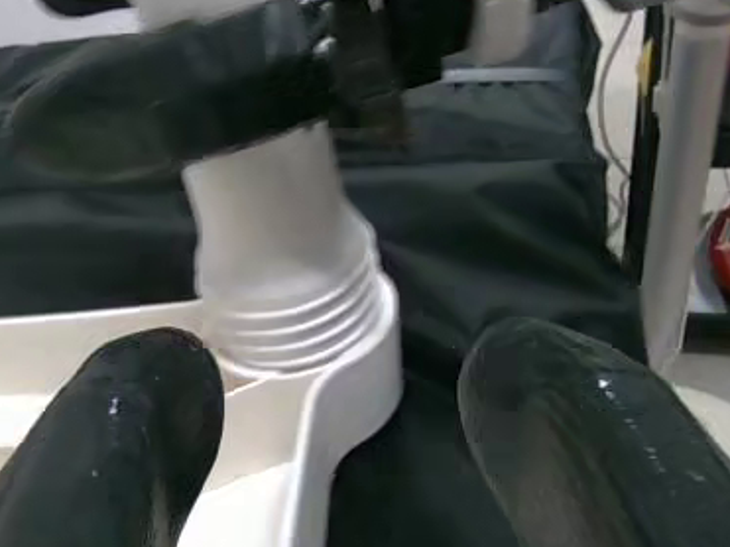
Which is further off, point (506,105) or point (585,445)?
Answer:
Point (506,105).
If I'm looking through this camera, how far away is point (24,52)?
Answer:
52.2 centimetres.
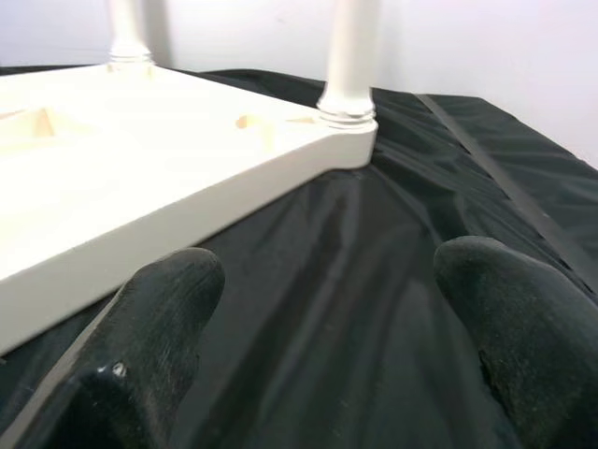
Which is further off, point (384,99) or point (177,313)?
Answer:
Point (384,99).
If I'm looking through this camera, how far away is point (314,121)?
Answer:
33.8 centimetres.
